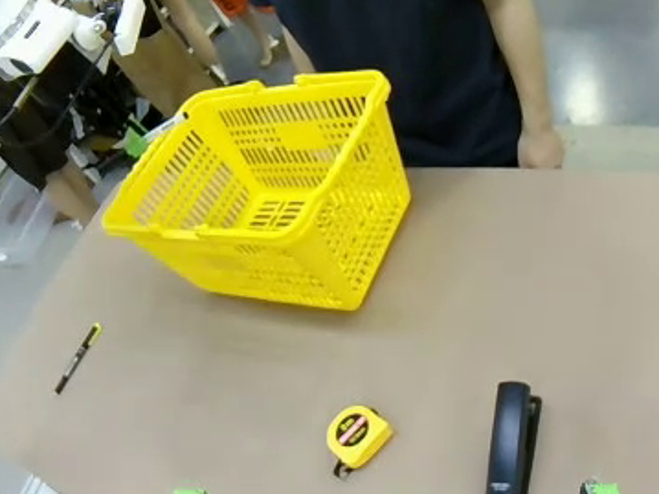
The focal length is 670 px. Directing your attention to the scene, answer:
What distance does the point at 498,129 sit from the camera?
3.434 ft

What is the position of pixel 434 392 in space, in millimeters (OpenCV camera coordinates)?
(108, 151, 677)

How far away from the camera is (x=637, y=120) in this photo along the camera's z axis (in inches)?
79.80

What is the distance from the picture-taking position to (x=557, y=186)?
775 millimetres

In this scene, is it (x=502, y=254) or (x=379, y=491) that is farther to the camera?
(x=502, y=254)

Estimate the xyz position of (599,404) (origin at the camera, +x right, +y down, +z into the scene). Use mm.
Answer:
(254, 148, 581)

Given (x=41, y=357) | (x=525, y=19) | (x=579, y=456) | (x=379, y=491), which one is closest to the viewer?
(x=579, y=456)

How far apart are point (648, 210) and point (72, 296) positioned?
0.944 meters

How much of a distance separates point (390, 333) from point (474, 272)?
11.9cm

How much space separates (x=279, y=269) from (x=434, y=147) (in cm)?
45.7

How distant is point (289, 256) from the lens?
690 millimetres

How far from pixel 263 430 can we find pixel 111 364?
1.098 ft

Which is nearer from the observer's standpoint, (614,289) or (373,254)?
(614,289)

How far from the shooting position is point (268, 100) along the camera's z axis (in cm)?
87.4

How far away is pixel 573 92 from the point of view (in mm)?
2243

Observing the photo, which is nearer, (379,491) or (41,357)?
(379,491)

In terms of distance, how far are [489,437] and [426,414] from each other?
75mm

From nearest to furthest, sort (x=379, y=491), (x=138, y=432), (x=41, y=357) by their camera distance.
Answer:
(x=379, y=491)
(x=138, y=432)
(x=41, y=357)

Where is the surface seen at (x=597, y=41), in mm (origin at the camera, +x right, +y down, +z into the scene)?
(1026, -819, 2373)

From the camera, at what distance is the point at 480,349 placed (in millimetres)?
684

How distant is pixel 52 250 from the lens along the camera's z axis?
10.494ft

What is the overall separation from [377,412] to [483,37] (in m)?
0.594

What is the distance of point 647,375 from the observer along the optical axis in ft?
1.891
